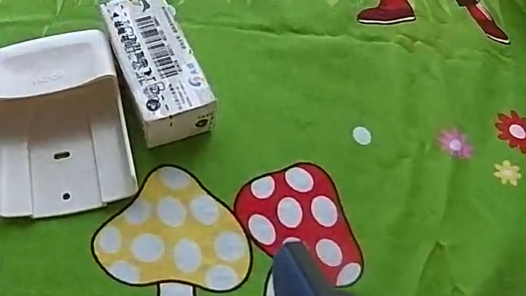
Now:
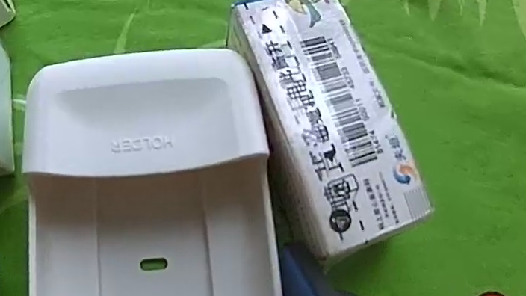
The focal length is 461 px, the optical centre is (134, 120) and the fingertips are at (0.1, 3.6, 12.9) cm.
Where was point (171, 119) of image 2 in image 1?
[62, 65]
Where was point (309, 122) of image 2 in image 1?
[136, 58]
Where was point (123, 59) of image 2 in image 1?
[37, 41]
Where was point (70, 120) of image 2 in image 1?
[7, 71]
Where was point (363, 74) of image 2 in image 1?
[173, 33]
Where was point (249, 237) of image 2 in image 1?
[115, 133]
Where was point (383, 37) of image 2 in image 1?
[206, 18]
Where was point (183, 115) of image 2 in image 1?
[68, 62]
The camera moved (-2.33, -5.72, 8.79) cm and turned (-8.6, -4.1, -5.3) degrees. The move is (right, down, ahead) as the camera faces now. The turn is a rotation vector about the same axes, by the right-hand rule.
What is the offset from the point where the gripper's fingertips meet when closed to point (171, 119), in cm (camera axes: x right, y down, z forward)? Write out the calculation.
In image 1: (62, 65)
Lens distortion: small
With the camera's turn undone = (62, 65) rotated by (8.6, 4.1, 5.3) degrees = (103, -11)
Disparity in y = -11 − 119 = -130 px
Pixels from centre = -11 − 120 = -131 px
Depth = (focal length × move down − pixels from centre × move ahead) / disparity = (461 × (-5.72) − (-131) × 8.79) / (-130) = (-2636.92 − (-1151.49)) / (-130) = -1485.43 / (-130) = 11.4 cm
Right of the camera = (x − centre x) × depth / focal length = (171 − 134) × 11.4 / 461 = 0.9 cm
Down from the camera = (y − centre y) × depth / focal length = (119 − 120) × 11.4 / 461 = 0.0 cm
Offset = (right, down, depth) − fingertips = (0.9, 0.0, 11.4) − (0.1, 3.6, 12.9) = (0.8, -3.6, -1.5) cm
Between the fingers? no
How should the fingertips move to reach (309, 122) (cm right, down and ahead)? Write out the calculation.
In image 1: (136, 58)
Lens distortion: small
With the camera's turn undone = (136, 58) rotated by (8.6, 4.1, 5.3) degrees = (179, -13)
Disparity in y = -13 − 122 = -135 px
Pixels from centre = -13 − 120 = -133 px
Depth = (focal length × move down − pixels from centre × move ahead) / disparity = (461 × (-5.72) − (-133) × 8.79) / (-135) = (-2636.92 − (-1169.07)) / (-135) = -1467.85 / (-135) = 10.9 cm
Right of the camera ≈ 4.3 cm
Down from the camera ≈ 0.0 cm
Offset = (right, down, depth) − fingertips = (4.3, 0.0, 10.9) − (0.1, 3.6, 12.9) = (4.2, -3.6, -2.0) cm
Between the fingers? no
